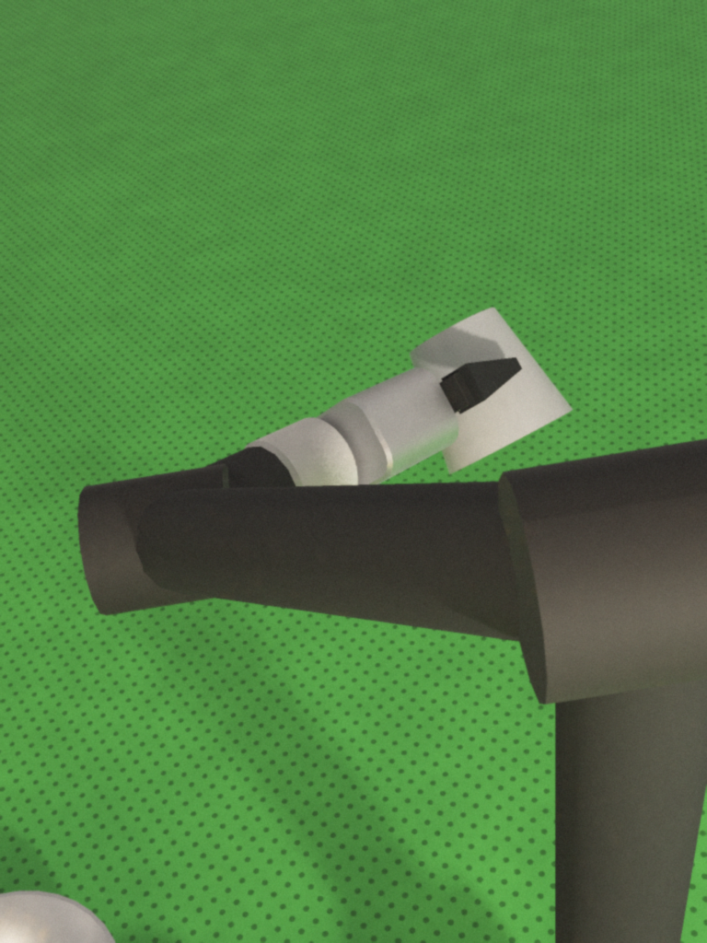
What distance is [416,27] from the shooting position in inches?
86.14

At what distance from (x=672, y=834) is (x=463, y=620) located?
10.4cm

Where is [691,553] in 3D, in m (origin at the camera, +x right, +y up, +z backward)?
(0.086, -0.021, -0.313)

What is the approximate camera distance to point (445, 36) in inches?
84.30

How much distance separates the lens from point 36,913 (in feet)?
2.966

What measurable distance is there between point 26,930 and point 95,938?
62 millimetres

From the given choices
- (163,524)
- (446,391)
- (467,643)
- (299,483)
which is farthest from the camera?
(467,643)

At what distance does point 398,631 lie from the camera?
3.691ft

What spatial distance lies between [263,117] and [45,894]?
1.403 meters

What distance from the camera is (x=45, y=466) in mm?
1372

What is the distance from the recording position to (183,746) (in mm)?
1057

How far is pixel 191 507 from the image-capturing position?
552mm

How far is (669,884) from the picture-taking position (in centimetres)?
43.4

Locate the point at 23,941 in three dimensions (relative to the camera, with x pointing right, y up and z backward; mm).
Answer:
(-244, -348, -909)

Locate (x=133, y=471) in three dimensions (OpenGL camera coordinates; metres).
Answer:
(-0.241, 0.001, -1.347)

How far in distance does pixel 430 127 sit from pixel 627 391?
72.0 cm

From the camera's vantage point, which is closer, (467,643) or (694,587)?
(694,587)

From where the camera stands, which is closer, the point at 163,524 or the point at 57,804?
the point at 163,524

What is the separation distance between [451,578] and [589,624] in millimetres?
74

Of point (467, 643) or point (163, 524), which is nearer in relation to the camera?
point (163, 524)

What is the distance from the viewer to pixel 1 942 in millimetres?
908

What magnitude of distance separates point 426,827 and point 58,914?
0.286 m

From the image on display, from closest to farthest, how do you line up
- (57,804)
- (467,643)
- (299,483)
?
(299,483)
(57,804)
(467,643)
